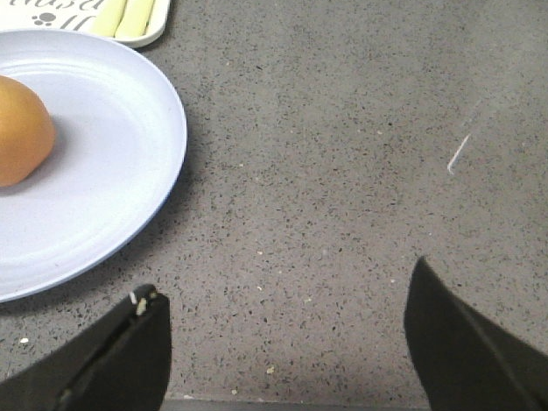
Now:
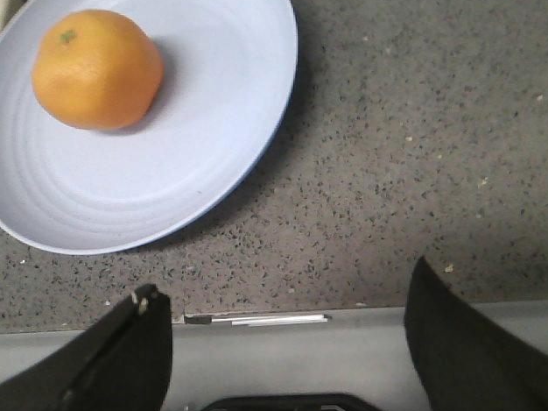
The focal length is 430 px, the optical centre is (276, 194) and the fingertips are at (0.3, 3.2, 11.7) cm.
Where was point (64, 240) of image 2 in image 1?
out of view
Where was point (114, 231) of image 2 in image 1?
out of view
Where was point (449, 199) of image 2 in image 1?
[281, 309]
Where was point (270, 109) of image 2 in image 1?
[148, 202]
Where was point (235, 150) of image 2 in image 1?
[105, 232]
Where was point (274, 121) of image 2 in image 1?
[148, 214]
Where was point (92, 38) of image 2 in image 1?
out of view
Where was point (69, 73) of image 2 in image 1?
out of view
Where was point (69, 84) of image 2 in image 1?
out of view
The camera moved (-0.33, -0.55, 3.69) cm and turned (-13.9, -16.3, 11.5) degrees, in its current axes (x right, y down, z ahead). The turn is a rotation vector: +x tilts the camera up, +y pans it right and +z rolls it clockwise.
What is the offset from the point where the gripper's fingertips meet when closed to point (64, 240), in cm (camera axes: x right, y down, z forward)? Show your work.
Match in image 1: out of view, so can't triangulate
Estimated depth ≈ 24.9 cm
Right of the camera = (x − centre x) × depth ÷ focal length = (64 − 276) × 24.9 ÷ 430 = -12.3 cm
Down from the camera = (y − centre y) × depth ÷ focal length = (240 − 194) × 24.9 ÷ 430 = 2.7 cm
From the fingertips = (right, down, depth) − fingertips = (-12.3, 2.7, 24.9) − (0.3, 3.2, 11.7) = (-12.6, -0.5, 13.2) cm
If I closed now, would that point be between the fingertips? no
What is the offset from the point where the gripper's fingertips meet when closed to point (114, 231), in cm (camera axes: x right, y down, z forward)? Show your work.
Match in image 1: out of view, so can't triangulate
Estimated depth ≈ 25.6 cm
Right of the camera = (x − centre x) × depth ÷ focal length = (114 − 276) × 25.6 ÷ 430 = -9.6 cm
Down from the camera = (y − centre y) × depth ÷ focal length = (231 − 194) × 25.6 ÷ 430 = 2.2 cm
From the fingertips = (right, down, depth) − fingertips = (-9.6, 2.2, 25.6) − (0.3, 3.2, 11.7) = (-9.9, -1.0, 13.9) cm
If I closed now, would that point be between the fingertips? no
